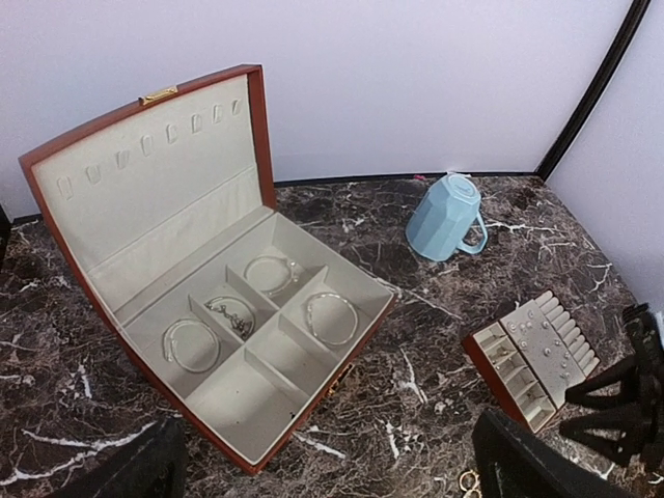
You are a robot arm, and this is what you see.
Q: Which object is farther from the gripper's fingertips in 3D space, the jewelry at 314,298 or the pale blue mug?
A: the pale blue mug
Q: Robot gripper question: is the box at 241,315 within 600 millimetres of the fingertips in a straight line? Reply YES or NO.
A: YES
